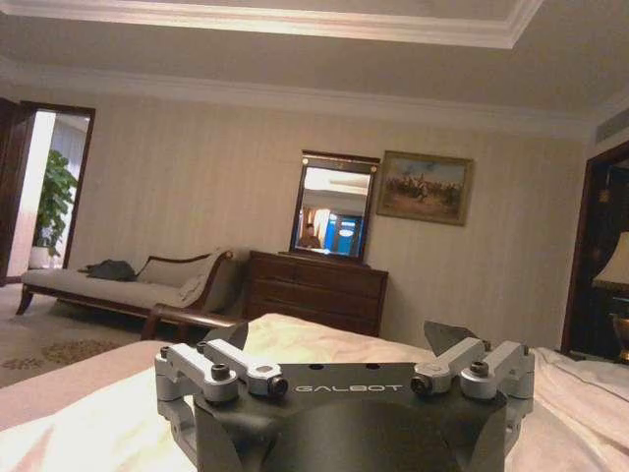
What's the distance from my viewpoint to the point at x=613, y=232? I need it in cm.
290 cm.
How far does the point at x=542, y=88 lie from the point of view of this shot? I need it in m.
2.94 m.
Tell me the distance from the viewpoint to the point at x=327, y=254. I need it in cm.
349 cm.
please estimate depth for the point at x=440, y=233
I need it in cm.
339 cm.
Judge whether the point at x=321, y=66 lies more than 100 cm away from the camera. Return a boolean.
True
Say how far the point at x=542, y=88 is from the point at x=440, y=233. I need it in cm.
135 cm.
